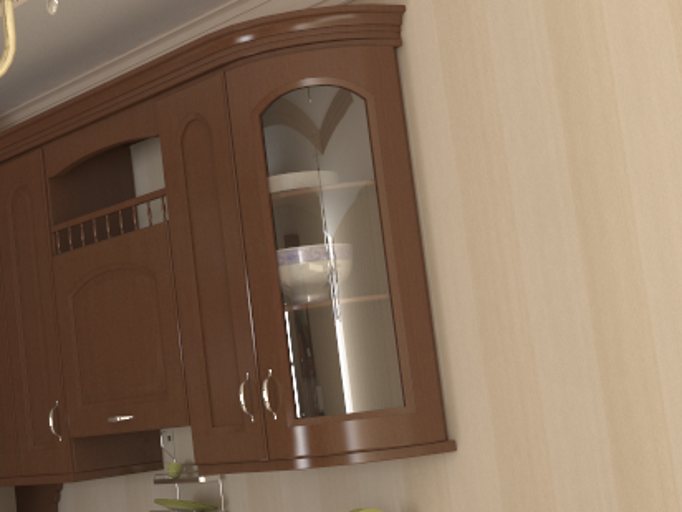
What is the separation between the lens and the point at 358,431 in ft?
10.7

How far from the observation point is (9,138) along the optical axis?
13.9 ft

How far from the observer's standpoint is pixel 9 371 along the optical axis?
4.31 m

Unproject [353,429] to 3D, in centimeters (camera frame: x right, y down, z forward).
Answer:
(3, 38, 325)

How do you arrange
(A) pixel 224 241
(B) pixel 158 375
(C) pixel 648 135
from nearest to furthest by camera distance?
1. (C) pixel 648 135
2. (A) pixel 224 241
3. (B) pixel 158 375

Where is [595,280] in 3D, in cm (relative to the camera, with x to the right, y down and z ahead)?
(51, 5, 300)

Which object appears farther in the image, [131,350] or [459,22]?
[131,350]

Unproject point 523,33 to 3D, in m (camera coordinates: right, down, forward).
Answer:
(0.39, -0.47, 3.12)

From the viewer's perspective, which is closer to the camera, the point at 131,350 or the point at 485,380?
the point at 485,380

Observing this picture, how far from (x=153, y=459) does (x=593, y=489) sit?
5.22 ft

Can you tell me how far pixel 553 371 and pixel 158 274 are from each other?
1.09m

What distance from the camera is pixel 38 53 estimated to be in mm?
4138

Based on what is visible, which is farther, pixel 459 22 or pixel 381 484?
pixel 381 484

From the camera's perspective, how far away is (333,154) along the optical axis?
3.32 metres

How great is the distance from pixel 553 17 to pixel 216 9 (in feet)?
3.79

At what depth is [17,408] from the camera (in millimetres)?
4272

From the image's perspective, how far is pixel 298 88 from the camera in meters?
3.34

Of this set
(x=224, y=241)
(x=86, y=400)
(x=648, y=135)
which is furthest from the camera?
(x=86, y=400)

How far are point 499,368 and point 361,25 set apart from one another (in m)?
0.84

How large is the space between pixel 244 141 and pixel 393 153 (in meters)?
0.35

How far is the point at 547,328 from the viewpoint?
310cm

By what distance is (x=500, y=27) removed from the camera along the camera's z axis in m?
3.17

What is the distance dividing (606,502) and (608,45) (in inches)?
36.0
